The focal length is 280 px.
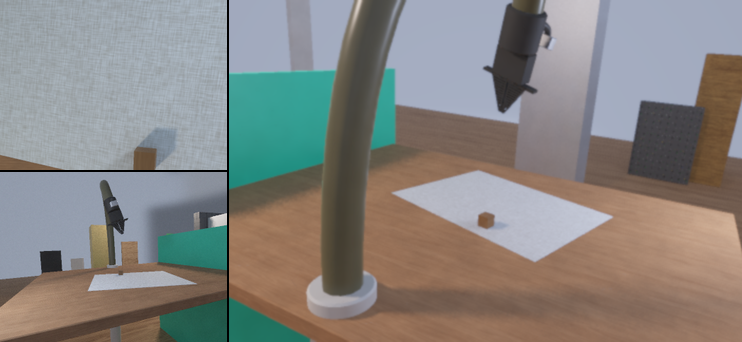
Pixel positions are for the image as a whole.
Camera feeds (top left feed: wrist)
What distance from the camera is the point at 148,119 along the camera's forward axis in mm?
343

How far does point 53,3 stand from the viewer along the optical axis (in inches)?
14.53

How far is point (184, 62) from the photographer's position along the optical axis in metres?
0.334

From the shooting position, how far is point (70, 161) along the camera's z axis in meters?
0.366

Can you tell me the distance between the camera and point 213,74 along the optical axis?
1.075 feet

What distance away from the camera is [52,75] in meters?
0.371

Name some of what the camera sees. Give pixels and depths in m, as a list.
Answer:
- cube (145, 160): 0.321 m

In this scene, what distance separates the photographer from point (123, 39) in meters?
0.350
